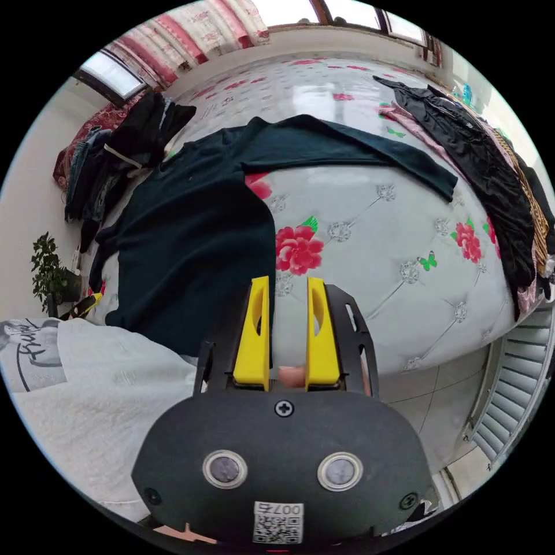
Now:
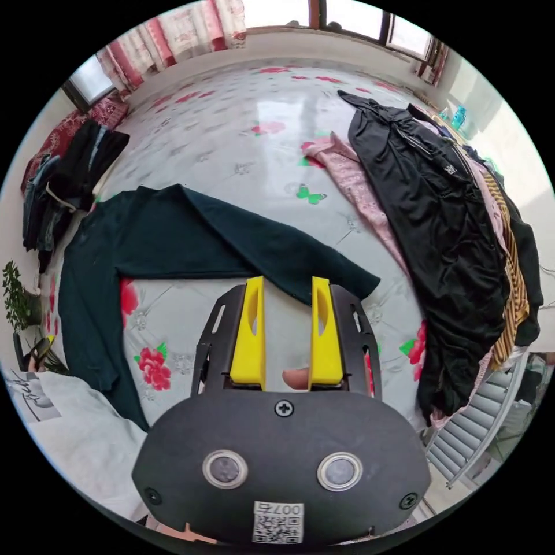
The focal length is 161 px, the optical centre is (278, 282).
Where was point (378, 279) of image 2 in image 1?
[456, 177]
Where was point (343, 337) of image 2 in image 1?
on the gripper
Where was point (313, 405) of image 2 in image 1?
on the gripper
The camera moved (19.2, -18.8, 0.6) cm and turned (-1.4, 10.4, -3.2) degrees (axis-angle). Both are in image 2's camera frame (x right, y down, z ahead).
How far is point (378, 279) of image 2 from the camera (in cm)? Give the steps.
Match in image 1: (456, 177)
Lens distortion: too large to triangulate
Estimated depth: about 20.0 cm
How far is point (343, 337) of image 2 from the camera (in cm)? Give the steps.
Match in image 1: it moves with the camera, so can't triangulate
Estimated depth: about 7.2 cm
